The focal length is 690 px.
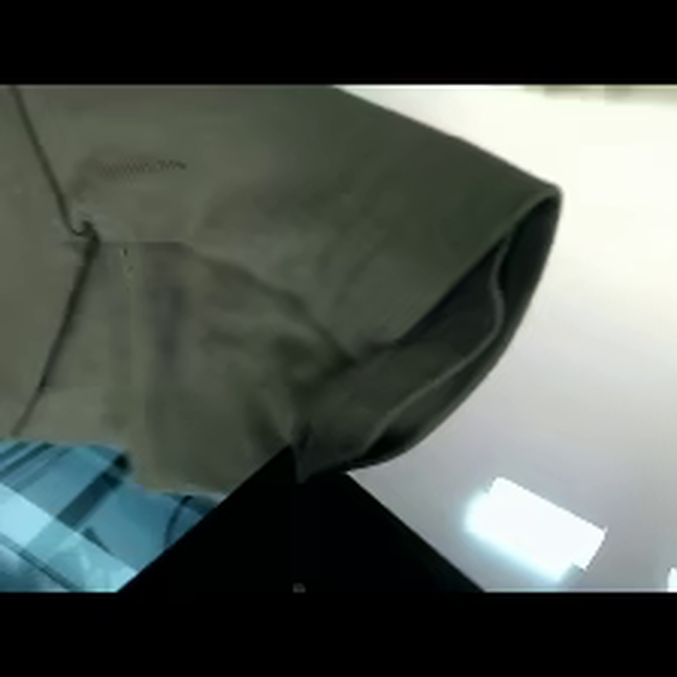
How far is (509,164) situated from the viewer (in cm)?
15.9

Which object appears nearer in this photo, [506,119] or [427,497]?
[506,119]

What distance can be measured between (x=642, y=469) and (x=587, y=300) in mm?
49

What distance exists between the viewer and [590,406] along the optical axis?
18.1 cm

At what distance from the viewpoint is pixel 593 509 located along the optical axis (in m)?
0.194

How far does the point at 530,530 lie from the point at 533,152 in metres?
0.110

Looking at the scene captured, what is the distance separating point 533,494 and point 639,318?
0.063 m

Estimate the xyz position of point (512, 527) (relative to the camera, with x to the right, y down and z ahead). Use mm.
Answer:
(67, 46, 211)

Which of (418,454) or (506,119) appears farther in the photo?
(418,454)

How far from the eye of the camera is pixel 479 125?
163mm

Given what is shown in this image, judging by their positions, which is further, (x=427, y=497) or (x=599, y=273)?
(x=427, y=497)

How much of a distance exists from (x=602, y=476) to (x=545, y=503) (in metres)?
0.020

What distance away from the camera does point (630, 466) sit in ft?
0.598

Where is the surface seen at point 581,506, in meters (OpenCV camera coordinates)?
(0.081, 0.037, 0.196)

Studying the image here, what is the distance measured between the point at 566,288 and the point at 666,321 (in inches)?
0.91

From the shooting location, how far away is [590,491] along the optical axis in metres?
0.192

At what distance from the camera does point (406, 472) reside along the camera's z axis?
22.5 cm

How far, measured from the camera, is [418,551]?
136mm

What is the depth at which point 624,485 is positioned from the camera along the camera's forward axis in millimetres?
186

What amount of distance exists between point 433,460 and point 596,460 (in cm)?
4.8

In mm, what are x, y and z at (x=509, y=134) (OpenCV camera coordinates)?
(50, -56, 161)
